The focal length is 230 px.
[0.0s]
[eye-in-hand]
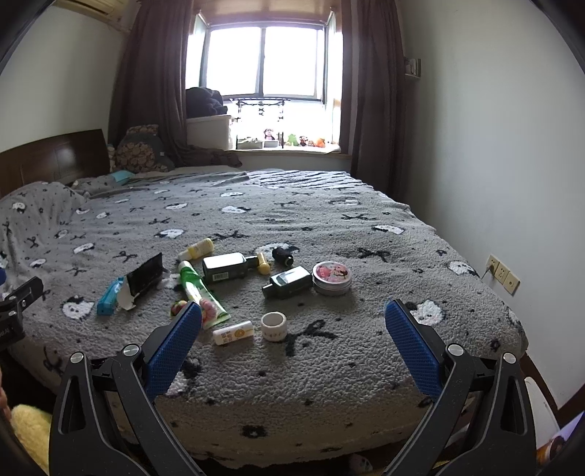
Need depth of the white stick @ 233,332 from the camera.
It's 26.0 cm away.
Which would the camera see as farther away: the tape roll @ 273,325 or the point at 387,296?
The more distant is the point at 387,296.
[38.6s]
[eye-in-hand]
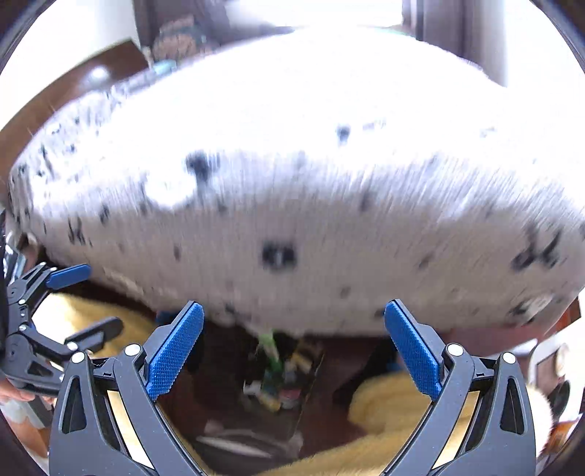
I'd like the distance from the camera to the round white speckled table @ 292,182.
The round white speckled table @ 292,182 sits about 17.4 cm away.
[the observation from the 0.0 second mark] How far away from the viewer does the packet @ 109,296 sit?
Close to 28.4 cm.
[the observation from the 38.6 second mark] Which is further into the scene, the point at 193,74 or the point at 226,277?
Looks like the point at 193,74.
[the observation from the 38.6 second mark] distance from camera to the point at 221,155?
Looks like 20.8 cm.
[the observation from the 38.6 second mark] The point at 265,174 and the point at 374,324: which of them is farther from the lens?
I think the point at 374,324.
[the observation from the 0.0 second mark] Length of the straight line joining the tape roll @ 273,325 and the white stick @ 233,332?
Roughly 5.4 cm.
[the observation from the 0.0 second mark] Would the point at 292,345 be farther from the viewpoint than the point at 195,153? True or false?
false
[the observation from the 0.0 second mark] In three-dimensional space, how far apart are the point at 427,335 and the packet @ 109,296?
approx 42.9 cm
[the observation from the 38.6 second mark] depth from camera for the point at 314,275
Roughly 18.3 cm from the viewpoint.
